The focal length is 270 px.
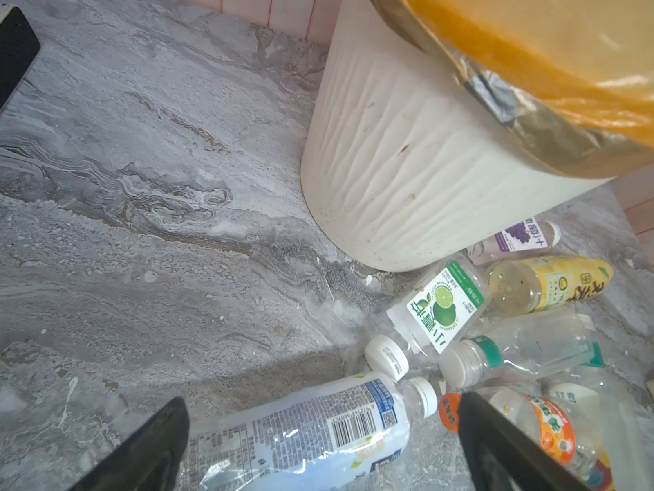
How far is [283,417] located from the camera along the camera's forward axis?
18.5 cm

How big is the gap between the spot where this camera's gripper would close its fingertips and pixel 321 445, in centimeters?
11.0

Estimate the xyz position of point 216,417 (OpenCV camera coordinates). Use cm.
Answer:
(-8.9, 12.9, 21.6)

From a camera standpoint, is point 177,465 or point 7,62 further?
point 7,62

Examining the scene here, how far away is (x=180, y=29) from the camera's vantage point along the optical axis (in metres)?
0.366

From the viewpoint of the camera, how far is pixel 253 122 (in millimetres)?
346

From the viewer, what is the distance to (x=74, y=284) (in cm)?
22.0

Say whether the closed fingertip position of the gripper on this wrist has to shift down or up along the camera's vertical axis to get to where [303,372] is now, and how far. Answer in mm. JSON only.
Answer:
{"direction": "down", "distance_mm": 57}

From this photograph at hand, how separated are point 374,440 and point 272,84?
400 millimetres

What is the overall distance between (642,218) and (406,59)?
0.783 m

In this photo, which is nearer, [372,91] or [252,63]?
[372,91]

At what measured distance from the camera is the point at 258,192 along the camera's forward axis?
309 millimetres

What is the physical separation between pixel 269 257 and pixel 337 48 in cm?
17.9

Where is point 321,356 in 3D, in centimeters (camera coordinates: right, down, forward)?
(-0.5, 10.0, 26.2)

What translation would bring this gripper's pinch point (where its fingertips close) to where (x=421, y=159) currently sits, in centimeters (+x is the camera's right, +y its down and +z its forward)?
(6.2, -10.4, 8.5)

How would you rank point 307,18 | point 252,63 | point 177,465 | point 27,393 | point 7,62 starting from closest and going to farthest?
point 177,465
point 27,393
point 7,62
point 252,63
point 307,18

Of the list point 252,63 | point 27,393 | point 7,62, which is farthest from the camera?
point 252,63

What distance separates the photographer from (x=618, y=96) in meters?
0.114

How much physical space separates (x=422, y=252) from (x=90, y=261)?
0.967 feet

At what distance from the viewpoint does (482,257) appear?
35.4cm

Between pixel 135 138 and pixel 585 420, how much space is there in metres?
0.534

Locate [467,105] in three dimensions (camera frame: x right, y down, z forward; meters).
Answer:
(0.071, -0.066, 0.141)

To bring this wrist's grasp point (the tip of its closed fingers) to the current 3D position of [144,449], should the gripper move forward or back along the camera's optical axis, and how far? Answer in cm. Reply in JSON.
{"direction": "back", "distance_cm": 2.4}

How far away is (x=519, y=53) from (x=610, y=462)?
36.0cm

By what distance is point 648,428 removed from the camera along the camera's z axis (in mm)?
371

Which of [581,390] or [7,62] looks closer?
[7,62]

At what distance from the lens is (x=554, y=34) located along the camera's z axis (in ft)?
0.355
